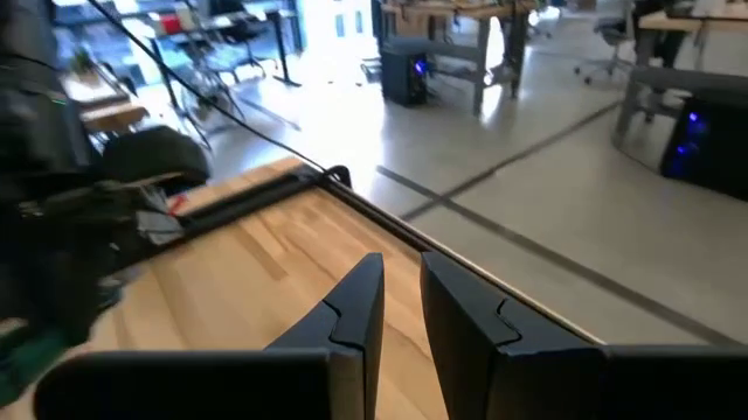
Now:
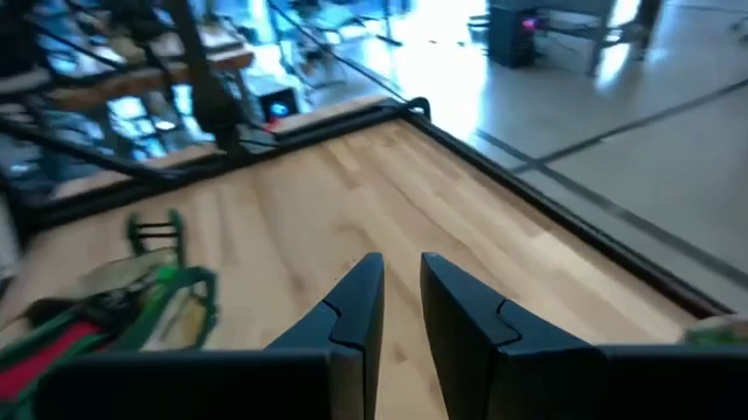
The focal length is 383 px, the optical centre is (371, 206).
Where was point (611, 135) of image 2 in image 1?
[501, 168]
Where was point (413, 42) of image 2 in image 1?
[311, 83]
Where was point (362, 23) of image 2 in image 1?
[258, 64]
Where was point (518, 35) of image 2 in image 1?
[412, 78]
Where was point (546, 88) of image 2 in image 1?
[440, 125]
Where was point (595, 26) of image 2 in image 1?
[474, 69]
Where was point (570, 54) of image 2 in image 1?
[458, 94]
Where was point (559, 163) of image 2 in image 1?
[462, 197]
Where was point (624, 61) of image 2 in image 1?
[500, 99]
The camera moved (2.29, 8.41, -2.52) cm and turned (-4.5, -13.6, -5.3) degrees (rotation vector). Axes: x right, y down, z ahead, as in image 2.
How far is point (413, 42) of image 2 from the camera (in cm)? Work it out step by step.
Same point in image 1: (311, 83)
Lens distortion: small
With the camera's turn undone = (311, 83) rotated by (4.5, 13.6, 5.3) degrees = (415, 49)
Disparity in y = 49 - 42 = 7 px, too small to triangulate
Depth by eye ≈ 442.7 cm
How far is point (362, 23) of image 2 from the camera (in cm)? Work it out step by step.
Same point in image 1: (258, 64)
Lens distortion: small
With the camera's turn undone = (258, 64) rotated by (4.5, 13.6, 5.3) degrees = (365, 29)
Disparity in y = 29 - 23 = 6 px, too small to triangulate
Depth by eye ≈ 472.5 cm
